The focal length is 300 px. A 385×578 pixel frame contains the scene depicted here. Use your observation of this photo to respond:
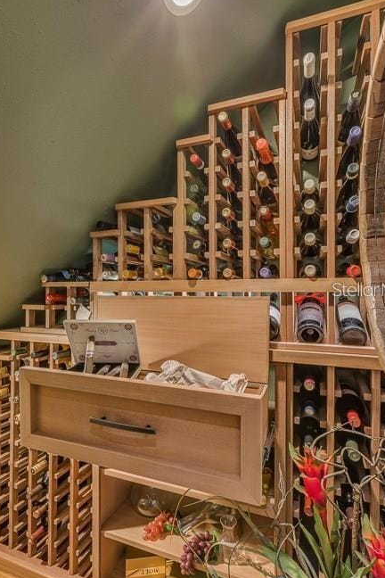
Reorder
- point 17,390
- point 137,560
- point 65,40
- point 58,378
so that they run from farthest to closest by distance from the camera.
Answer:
point 17,390 → point 137,560 → point 65,40 → point 58,378

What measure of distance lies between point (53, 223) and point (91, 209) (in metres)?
0.18

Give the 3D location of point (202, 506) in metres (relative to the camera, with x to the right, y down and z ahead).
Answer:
(0.04, 0.79, 1.11)

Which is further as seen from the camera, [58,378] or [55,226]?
[55,226]

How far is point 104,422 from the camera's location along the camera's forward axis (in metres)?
0.64

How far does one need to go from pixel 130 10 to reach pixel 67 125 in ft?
1.25

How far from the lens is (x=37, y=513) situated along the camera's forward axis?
4.53 ft

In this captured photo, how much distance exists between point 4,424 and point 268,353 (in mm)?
1379

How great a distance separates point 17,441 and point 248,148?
60.6 inches

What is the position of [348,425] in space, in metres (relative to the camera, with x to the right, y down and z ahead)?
(0.44, 0.38, 0.86)

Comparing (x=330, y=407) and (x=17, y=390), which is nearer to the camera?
(x=330, y=407)

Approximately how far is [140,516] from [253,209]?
1.23 meters

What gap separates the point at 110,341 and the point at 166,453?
0.30m

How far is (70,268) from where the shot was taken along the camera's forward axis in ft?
5.25

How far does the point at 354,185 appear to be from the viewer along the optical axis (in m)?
0.91

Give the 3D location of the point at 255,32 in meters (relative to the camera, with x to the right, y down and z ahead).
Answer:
(0.23, -0.95, 1.13)

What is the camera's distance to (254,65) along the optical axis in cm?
126

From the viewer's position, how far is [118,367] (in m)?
0.79

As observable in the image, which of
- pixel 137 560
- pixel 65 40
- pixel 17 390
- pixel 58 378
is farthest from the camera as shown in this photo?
pixel 17 390

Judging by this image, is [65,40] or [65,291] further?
[65,291]

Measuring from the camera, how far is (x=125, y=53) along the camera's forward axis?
3.17 feet

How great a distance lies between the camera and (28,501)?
143cm

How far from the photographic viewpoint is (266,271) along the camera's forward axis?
3.13ft
